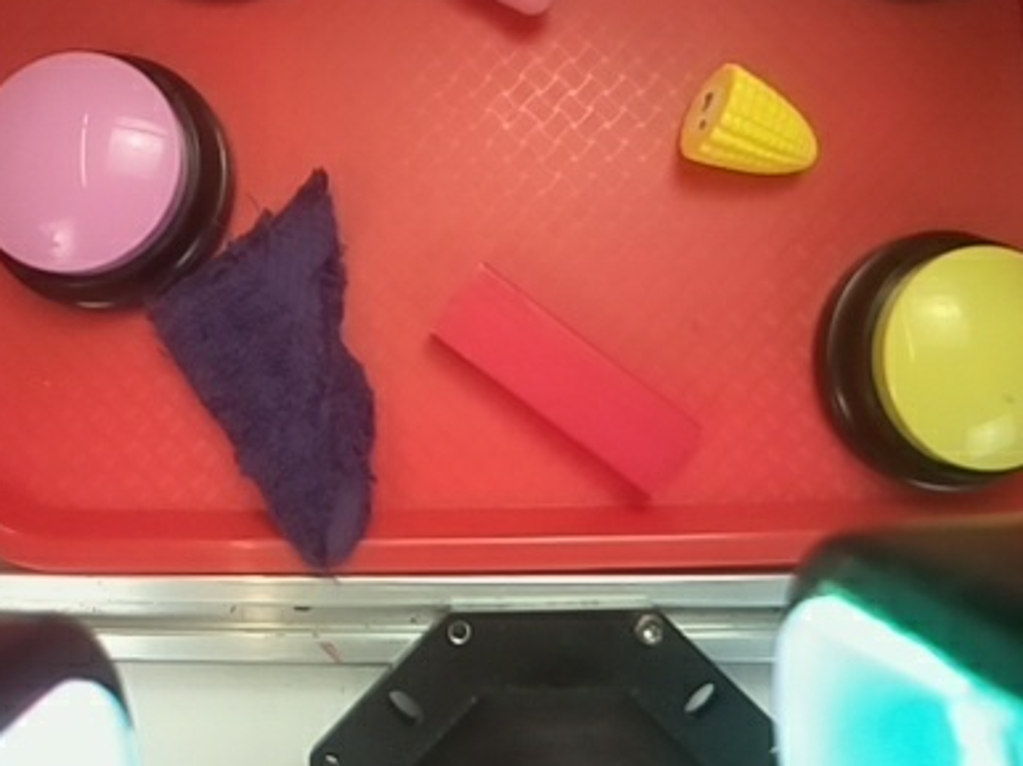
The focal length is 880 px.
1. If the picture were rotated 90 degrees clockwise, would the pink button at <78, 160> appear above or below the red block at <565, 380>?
above
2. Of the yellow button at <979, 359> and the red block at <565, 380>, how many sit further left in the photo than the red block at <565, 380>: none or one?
none
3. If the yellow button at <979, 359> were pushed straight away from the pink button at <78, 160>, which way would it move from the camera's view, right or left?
right
